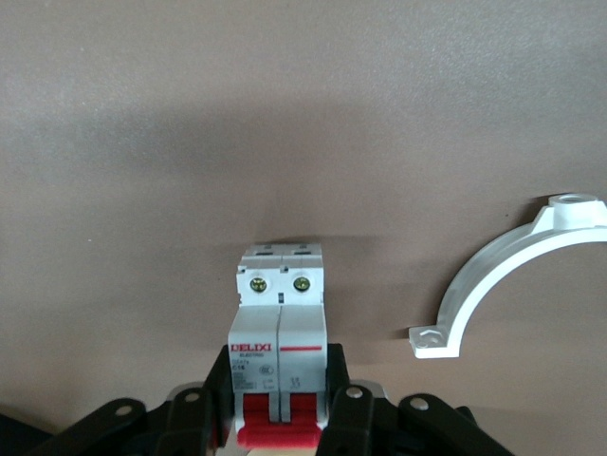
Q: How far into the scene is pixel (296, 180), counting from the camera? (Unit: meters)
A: 0.179 m
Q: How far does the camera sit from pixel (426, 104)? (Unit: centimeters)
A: 16.3 cm
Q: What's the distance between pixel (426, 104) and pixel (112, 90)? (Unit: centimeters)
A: 14.5 cm
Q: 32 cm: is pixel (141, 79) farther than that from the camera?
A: Nope
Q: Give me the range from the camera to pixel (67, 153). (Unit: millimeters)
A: 181 mm
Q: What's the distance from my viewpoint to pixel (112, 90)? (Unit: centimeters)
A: 17.0 cm
